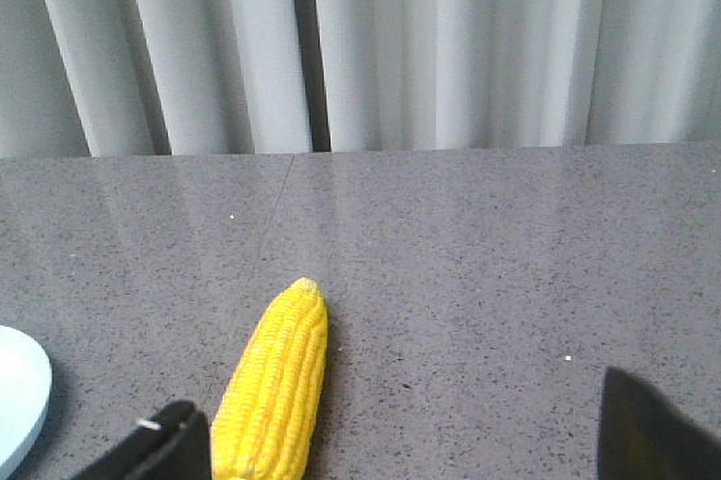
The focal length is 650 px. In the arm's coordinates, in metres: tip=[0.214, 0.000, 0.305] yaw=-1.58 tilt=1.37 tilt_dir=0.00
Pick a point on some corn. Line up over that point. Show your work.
Corn: at (261, 428)
Where the gripper would land: below the image
Error right in the image ≈ -0.080 m
Error up in the image ≈ 0.147 m
Image right, in the arm's axes = (cos(yaw), sin(yaw)) = (cos(-1.58), sin(-1.58)) = (-0.009, -1.000)
Image up, in the arm's axes = (-sin(yaw), cos(yaw)) = (1.000, -0.009)
Move = error right × image right + error up × image up = -0.080 × (-0.009, -1.000) + 0.147 × (1.000, -0.009) = (0.148, 0.079) m
New position = tip + move = (0.214, 0.000) + (0.148, 0.079) = (0.362, 0.079) m
Length of the move = √(0.148² + 0.079²) = 0.168 m
Already lined up (within 0.02 m)? 0.168 ≥ 0.02, so no
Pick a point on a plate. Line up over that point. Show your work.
Plate: at (9, 364)
Where the gripper would land: below the image
Error right in the image ≈ -0.262 m
Error up in the image ≈ 0.242 m
Image right, in the arm's axes = (cos(yaw), sin(yaw)) = (cos(-1.58), sin(-1.58)) = (-0.009, -1.000)
Image up, in the arm's axes = (-sin(yaw), cos(yaw)) = (1.000, -0.009)
Move = error right × image right + error up × image up = -0.262 × (-0.009, -1.000) + 0.242 × (1.000, -0.009) = (0.244, 0.260) m
New position = tip + move = (0.214, 0.000) + (0.244, 0.260) = (0.458, 0.260) m
Length of the move = √(0.244² + 0.260²) = 0.357 m
Already lined up (within 0.02 m)? 0.357 ≥ 0.02, so no
